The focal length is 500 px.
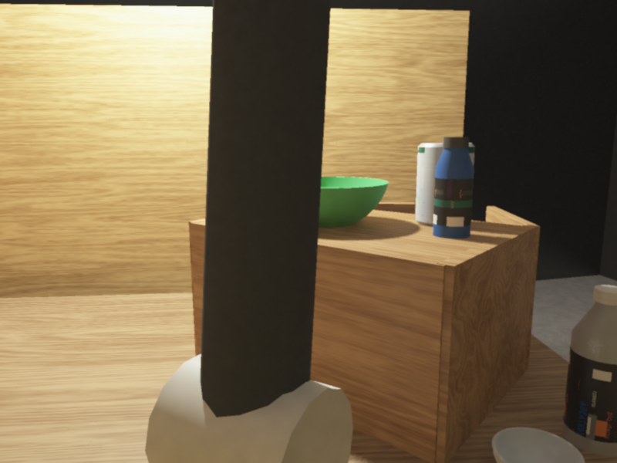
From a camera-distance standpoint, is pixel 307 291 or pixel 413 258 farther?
pixel 413 258

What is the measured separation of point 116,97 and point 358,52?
1.761 feet

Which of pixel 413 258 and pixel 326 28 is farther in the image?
pixel 413 258

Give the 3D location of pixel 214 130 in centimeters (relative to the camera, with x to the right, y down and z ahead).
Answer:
(-6.0, -6.5, 32.3)

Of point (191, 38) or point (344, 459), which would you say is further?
point (191, 38)

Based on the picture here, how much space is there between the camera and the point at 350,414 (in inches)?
14.79

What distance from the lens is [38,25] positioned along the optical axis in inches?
41.20

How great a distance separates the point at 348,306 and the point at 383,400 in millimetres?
107

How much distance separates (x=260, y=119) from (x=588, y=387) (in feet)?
1.482

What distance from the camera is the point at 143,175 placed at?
1.121 meters

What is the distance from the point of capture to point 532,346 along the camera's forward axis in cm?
79.7

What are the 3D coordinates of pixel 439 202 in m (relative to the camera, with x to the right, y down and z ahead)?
(0.157, -0.034, 0.598)

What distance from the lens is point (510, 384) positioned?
0.660 metres

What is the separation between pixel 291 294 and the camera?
32.6 cm

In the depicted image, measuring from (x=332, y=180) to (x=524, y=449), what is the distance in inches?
17.43

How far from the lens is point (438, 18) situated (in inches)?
43.57

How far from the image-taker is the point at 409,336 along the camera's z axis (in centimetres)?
51.0

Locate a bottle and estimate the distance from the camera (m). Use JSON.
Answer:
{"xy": [453, 190], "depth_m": 0.586}
